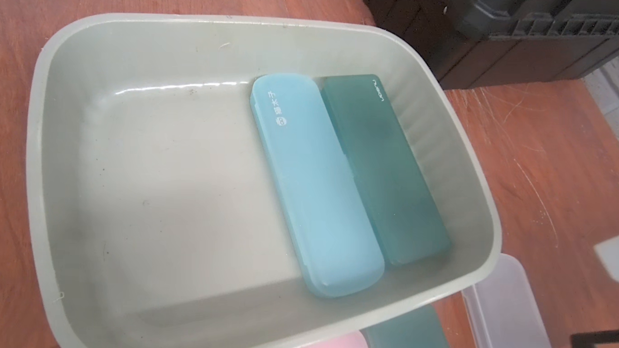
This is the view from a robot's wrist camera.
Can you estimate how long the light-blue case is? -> About 0.214 metres.
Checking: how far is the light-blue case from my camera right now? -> About 0.264 metres.
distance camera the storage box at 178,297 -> About 0.232 metres.
